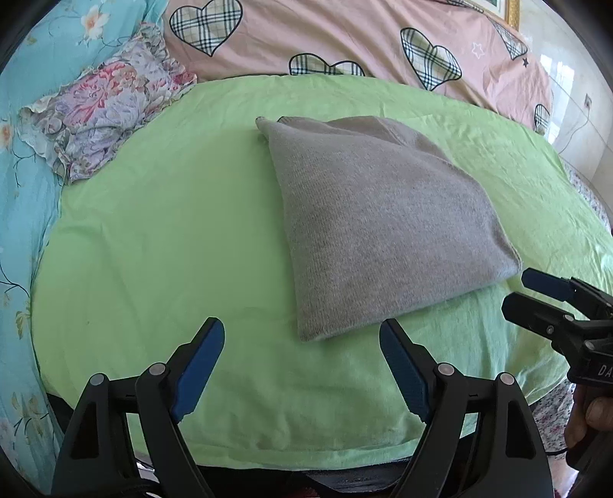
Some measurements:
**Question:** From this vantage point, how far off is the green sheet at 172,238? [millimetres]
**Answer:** 207 millimetres

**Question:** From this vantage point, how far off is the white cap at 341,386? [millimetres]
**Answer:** Not in this picture

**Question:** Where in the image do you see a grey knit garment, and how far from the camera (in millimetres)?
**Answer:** 379,218, 166 millimetres

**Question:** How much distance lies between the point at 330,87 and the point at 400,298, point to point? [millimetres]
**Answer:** 516 millimetres

